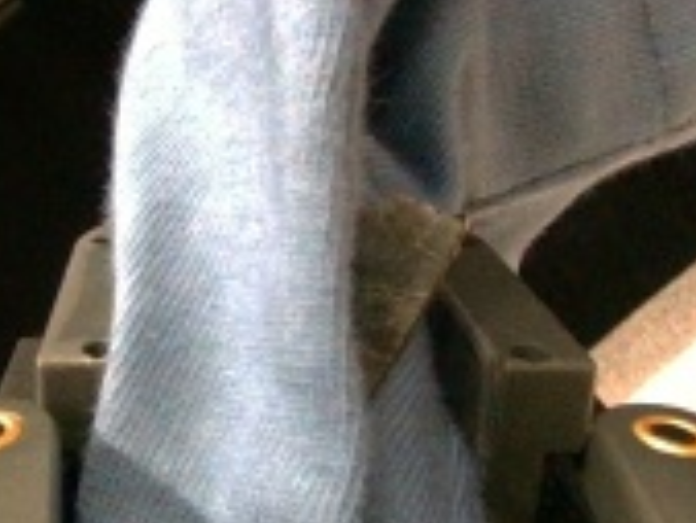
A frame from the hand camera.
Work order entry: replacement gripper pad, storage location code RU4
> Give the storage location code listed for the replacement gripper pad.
RU4
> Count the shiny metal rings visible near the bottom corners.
Two
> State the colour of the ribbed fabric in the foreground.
Light blue
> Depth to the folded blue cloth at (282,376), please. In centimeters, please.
About 7.1 cm from the camera.
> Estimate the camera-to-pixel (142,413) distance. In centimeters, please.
It's 7.3 cm away.
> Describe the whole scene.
A close-up shows a piece of ribbed fabric hanging between the dark jaws of a gripper. More fabric with a seam stretches away at the upper right, and the background is mostly very dark.
